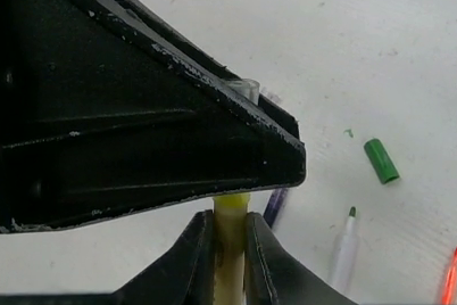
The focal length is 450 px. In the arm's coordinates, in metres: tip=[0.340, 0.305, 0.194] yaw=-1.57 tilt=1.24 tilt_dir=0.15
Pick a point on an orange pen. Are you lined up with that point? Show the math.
Orange pen: pixel (453, 275)
Where the gripper would land if lowered vertically: (228, 203)
Offset right in the picture ≈ 0.074 m
Offset up in the picture ≈ -0.015 m
Picture right, in the arm's axes = (cos(yaw), sin(yaw)) = (cos(-1.57), sin(-1.57)) = (0.001, -1.000)
Picture up, in the arm's axes = (-sin(yaw), cos(yaw)) = (1.000, 0.001)
Move = offset right × picture right + offset up × picture up = 0.074 × (0.001, -1.000) + (-0.015) × (1.000, 0.001) = (-0.015, -0.074) m
Target = tip + move = (0.340, 0.305) + (-0.015, -0.074) = (0.325, 0.231) m
Distance to move = √((-0.015)² + (-0.074)²) = 0.076 m
Lined up (within 0.02 m)? 0.076 ≥ 0.02, so no
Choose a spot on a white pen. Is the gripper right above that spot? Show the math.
White pen: pixel (346, 241)
Where the gripper would land if lowered vertically: (228, 203)
Offset right in the picture ≈ 0.012 m
Offset up in the picture ≈ 0.008 m (measured in the arm's xy plane; from this camera angle, the point appears below the landing spot)
Picture right, in the arm's axes = (cos(yaw), sin(yaw)) = (cos(-1.57), sin(-1.57)) = (0.001, -1.000)
Picture up, in the arm's axes = (-sin(yaw), cos(yaw)) = (1.000, 0.001)
Move = offset right × picture right + offset up × picture up = 0.012 × (0.001, -1.000) + 0.008 × (1.000, 0.001) = (0.008, -0.012) m
Target = tip + move = (0.340, 0.305) + (0.008, -0.012) = (0.348, 0.293) m
Distance to move = √(0.008² + (-0.012)²) = 0.014 m
Lined up (within 0.02 m)? 0.014 < 0.02, so yes
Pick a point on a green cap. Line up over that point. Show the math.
Green cap: pixel (387, 171)
Where the gripper would land if lowered vertically: (228, 203)
Offset right in the picture ≈ 0.043 m
Offset up in the picture ≈ 0.052 m
Picture right, in the arm's axes = (cos(yaw), sin(yaw)) = (cos(-1.57), sin(-1.57)) = (0.001, -1.000)
Picture up, in the arm's axes = (-sin(yaw), cos(yaw)) = (1.000, 0.001)
Move = offset right × picture right + offset up × picture up = 0.043 × (0.001, -1.000) + 0.052 × (1.000, 0.001) = (0.052, -0.043) m
Target = tip + move = (0.340, 0.305) + (0.052, -0.043) = (0.392, 0.262) m
Distance to move = √(0.052² + (-0.043)²) = 0.067 m
Already lined up (within 0.02 m)? 0.067 ≥ 0.02, so no
